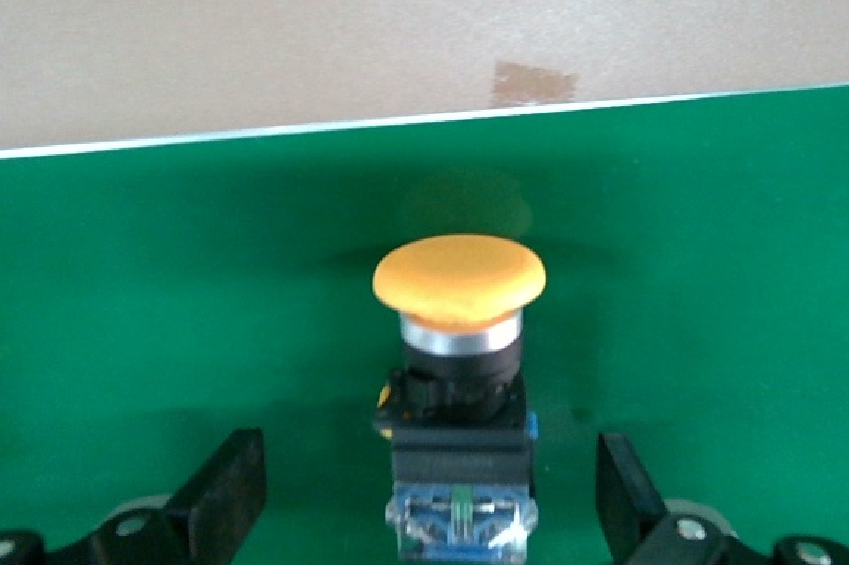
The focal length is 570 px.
To get to the green tray @ (736, 314) in this view, which way must the yellow button slide, left or right?
A) left
B) right
B) right
As seen in this image, should the gripper go up or down to move toward the green tray @ (736, 314)?
A) up
B) down
A) up
